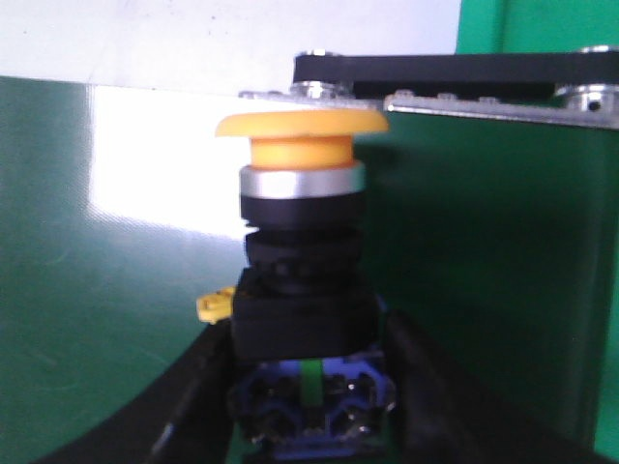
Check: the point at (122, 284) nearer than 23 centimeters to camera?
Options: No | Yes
Yes
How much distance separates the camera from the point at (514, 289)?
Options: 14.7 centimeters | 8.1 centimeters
14.7 centimeters
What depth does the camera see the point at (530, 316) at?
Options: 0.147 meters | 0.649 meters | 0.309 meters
0.147 meters
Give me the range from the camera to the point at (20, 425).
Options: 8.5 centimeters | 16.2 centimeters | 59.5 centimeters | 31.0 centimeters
16.2 centimeters
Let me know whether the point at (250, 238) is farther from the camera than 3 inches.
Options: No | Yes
Yes
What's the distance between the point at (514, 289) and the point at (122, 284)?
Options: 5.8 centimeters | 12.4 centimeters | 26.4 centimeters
12.4 centimeters
